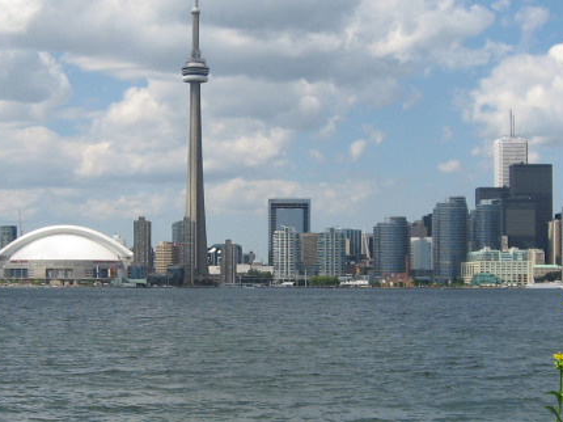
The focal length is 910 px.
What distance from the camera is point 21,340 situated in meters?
61.7

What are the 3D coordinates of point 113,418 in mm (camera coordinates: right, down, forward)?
(-4711, 5829, 25036)

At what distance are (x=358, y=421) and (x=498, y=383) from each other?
11525mm

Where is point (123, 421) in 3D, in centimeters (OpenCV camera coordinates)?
(-432, 577, 2447)

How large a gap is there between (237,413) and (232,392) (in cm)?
538

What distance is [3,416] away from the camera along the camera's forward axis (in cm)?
2534

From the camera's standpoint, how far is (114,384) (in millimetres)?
34189

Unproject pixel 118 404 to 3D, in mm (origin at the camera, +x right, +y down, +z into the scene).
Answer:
(-5144, 6116, 28236)

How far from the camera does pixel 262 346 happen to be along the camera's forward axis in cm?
5424

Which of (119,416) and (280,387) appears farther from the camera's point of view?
(280,387)

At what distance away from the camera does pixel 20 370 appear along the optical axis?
39.7 meters

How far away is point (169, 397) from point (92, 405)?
9.59 ft

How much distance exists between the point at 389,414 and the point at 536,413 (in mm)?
4214

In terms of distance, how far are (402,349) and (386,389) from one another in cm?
2025

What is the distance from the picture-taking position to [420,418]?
24808mm

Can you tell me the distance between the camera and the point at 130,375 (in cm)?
3774

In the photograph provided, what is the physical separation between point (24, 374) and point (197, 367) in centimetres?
771

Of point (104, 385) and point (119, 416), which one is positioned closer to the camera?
point (119, 416)

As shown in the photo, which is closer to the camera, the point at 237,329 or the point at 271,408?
the point at 271,408

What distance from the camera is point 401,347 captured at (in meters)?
53.0

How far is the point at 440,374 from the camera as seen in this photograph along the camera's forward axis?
37.6m

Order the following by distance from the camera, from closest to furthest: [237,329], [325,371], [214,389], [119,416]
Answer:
[119,416]
[214,389]
[325,371]
[237,329]

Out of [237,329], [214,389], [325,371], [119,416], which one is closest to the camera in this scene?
[119,416]
